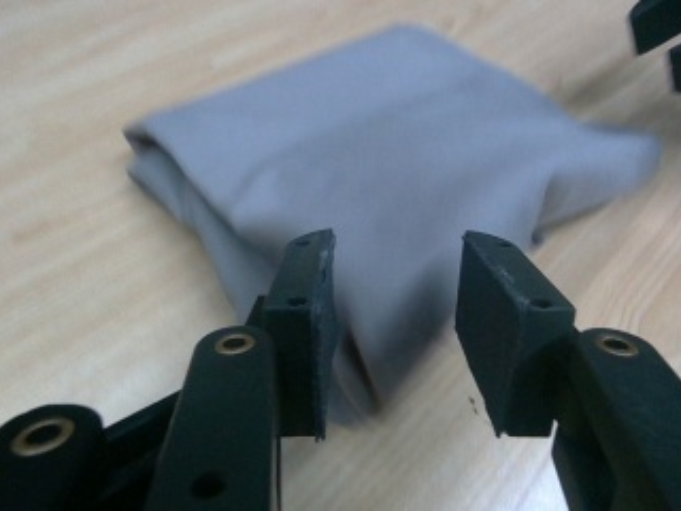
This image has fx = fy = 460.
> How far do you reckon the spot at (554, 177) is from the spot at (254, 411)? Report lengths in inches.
7.2 inches
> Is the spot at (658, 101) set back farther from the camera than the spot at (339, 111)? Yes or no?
yes
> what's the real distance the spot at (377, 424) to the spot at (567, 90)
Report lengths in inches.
9.7 inches
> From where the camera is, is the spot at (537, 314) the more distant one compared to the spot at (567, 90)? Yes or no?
no
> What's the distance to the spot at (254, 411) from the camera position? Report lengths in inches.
2.3 inches
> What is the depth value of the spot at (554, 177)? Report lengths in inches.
7.8 inches
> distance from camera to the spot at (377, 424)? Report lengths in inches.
6.7 inches
